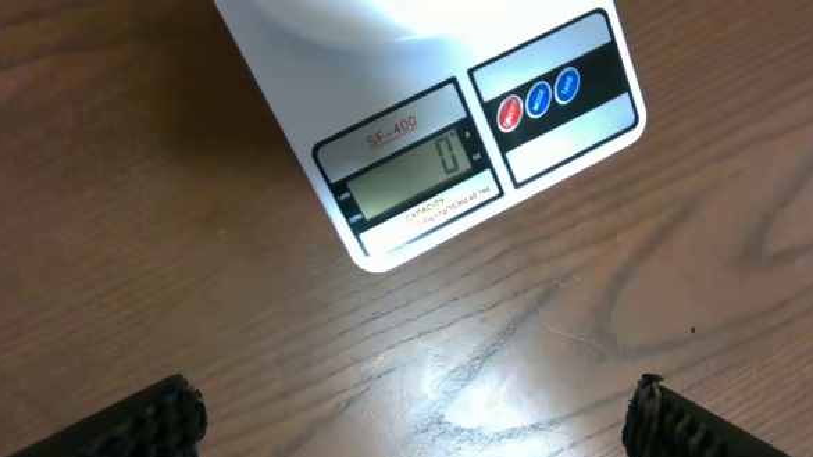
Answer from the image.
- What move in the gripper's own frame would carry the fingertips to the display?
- Right by 0.6 centimeters, up by 2.0 centimeters and forward by 12.0 centimeters
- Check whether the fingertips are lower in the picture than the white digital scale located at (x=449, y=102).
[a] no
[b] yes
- [b]
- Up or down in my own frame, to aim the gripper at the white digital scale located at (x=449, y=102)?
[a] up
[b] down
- [a]
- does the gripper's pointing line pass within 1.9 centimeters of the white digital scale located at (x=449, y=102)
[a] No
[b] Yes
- [a]
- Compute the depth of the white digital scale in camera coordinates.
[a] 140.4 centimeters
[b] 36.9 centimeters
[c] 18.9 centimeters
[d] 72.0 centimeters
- [c]
